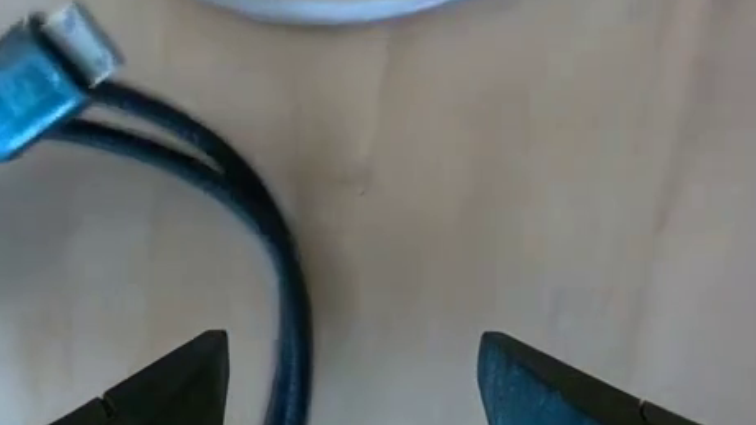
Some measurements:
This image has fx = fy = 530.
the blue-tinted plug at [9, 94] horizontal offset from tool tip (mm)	left 56
